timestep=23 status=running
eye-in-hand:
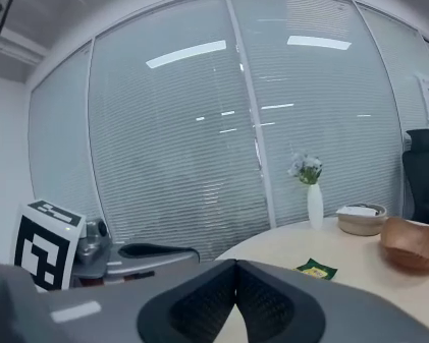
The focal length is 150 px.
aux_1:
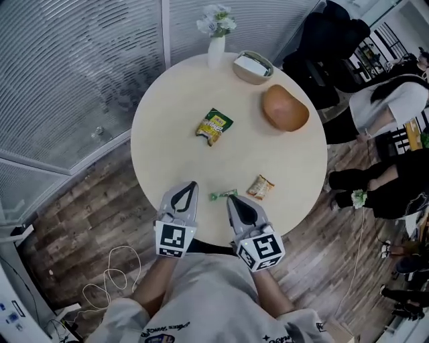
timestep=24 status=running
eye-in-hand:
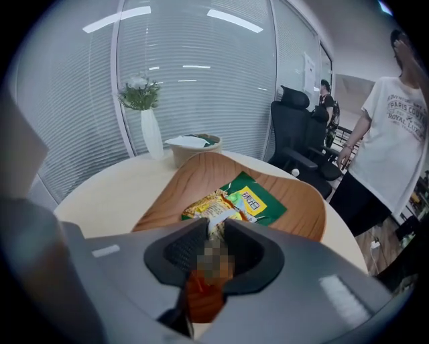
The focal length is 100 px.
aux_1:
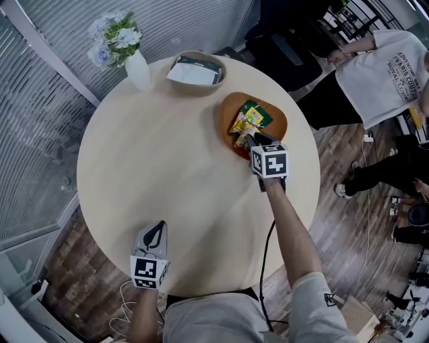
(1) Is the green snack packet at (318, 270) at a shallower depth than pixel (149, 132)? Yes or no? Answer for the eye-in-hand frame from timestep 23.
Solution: yes
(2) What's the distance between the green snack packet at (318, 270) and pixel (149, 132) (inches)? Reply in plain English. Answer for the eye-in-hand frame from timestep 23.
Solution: The distance is about 40.4 in.
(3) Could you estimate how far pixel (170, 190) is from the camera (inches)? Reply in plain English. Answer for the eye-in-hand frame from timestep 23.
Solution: 34.6 in, roughly.
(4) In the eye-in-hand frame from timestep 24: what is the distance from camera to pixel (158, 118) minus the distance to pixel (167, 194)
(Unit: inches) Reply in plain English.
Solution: About 12.9 in.
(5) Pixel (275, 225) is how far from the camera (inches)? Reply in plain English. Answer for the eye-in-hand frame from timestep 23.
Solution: It's roughly 31.0 in from the lens.
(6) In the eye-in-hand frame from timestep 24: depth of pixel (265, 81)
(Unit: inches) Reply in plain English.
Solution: The camera is 22.9 in from pixel (265, 81).
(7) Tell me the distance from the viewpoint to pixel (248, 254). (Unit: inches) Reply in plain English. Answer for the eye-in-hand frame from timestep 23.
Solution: Roughly 21.6 in.
